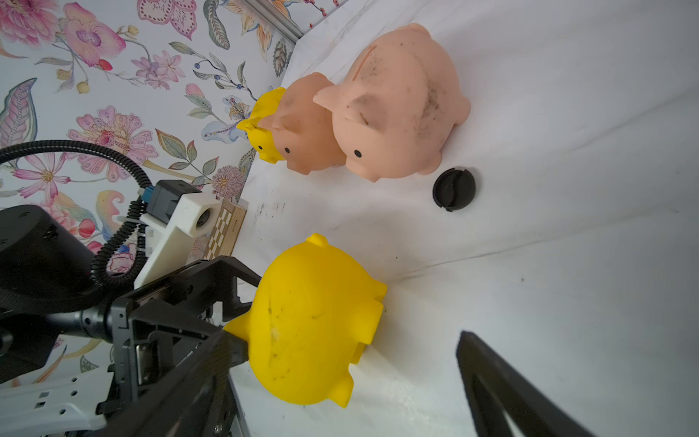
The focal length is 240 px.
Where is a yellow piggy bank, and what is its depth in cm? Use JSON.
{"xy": [309, 323], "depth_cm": 15.4}
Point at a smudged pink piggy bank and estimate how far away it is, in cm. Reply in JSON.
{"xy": [397, 105], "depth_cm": 17.6}
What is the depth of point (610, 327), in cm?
12.8
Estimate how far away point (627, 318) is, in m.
0.125
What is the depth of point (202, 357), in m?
0.080
